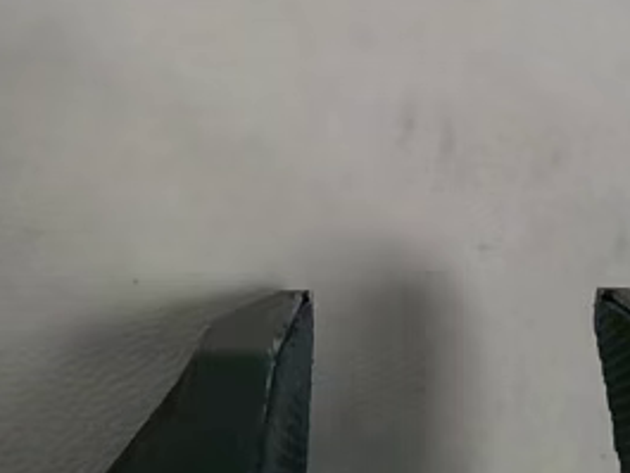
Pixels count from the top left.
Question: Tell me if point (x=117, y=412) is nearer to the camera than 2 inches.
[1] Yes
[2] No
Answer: [2] No

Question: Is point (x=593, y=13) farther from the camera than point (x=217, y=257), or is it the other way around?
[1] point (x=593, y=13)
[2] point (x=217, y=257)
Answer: [1] point (x=593, y=13)

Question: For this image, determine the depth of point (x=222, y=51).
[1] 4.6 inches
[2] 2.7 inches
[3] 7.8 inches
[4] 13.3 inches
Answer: [1] 4.6 inches

